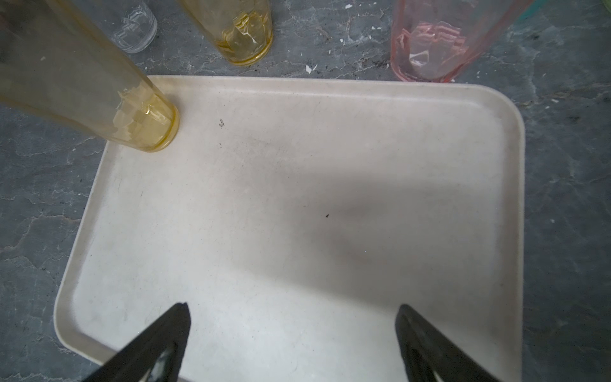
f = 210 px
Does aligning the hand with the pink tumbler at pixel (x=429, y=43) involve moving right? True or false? True.
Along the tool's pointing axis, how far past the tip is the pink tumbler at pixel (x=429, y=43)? 10.6cm.
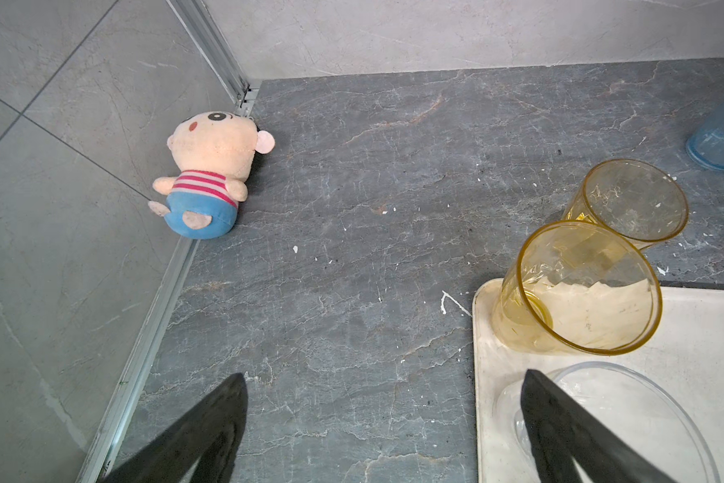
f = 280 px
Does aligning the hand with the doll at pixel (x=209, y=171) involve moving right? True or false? False.
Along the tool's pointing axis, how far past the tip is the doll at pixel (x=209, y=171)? 30.1cm.
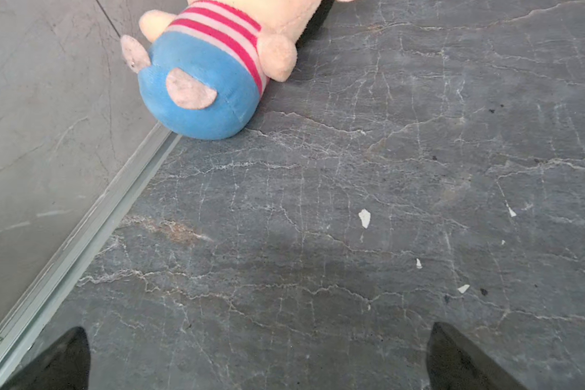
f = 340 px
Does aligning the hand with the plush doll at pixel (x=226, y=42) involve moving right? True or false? False.
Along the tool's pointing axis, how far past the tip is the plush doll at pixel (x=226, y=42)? 15.5cm.
